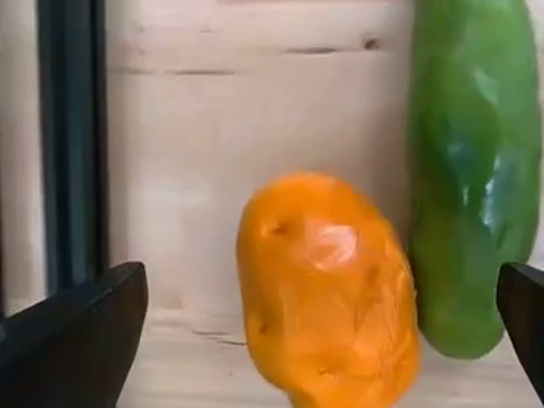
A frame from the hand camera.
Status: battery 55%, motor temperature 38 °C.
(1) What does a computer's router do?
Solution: A router passes data between networks, such as a home network and the internet.
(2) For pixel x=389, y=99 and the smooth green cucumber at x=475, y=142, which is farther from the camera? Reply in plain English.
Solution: Pixel x=389, y=99.
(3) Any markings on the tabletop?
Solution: It has dark streaks and a small knot.
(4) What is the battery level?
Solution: The battery level is 55%.
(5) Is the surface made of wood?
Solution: Yes, it looks like wood.
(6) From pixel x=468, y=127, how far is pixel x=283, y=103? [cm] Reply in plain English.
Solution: Straight line: 7.7 centimetres.
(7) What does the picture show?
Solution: A lumpy, rounded item and a long, cucumber-like one lie side by side between the dark tips of a gripper.
